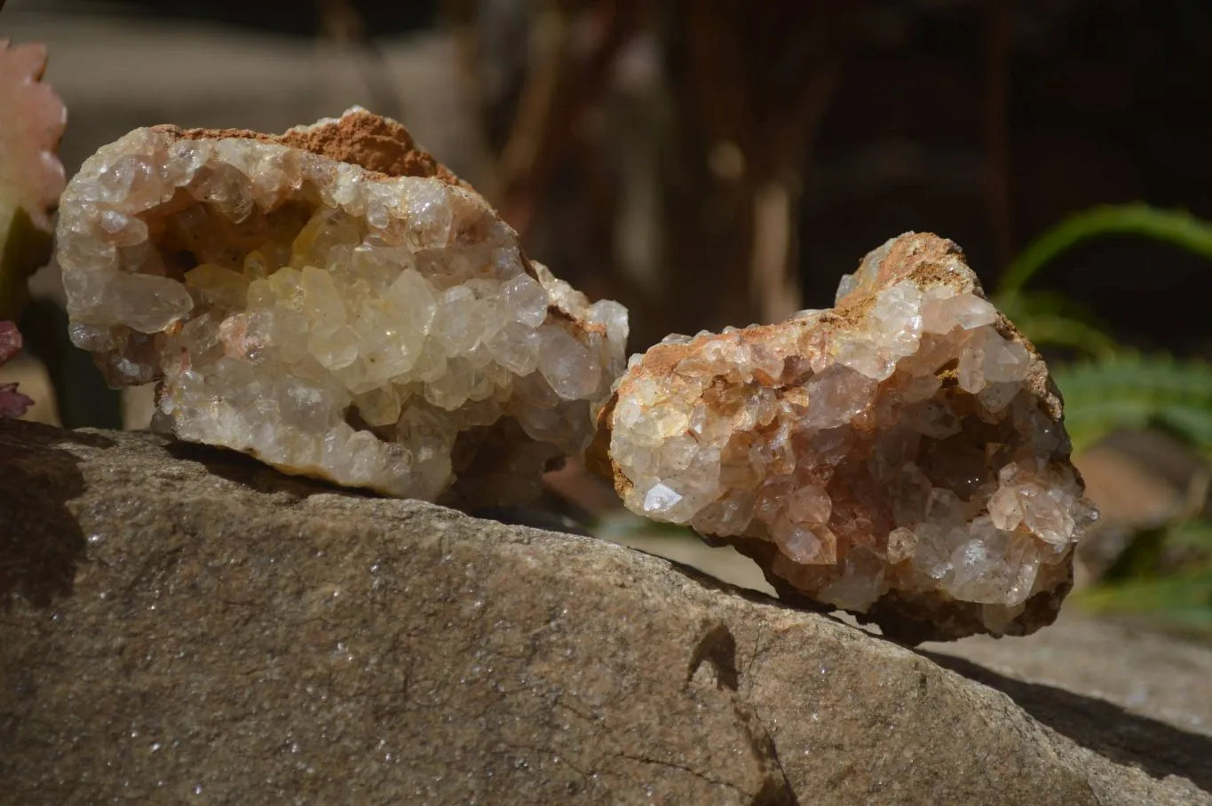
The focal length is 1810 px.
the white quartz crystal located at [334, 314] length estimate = 0.080 m
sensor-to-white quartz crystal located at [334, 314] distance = 0.254 m
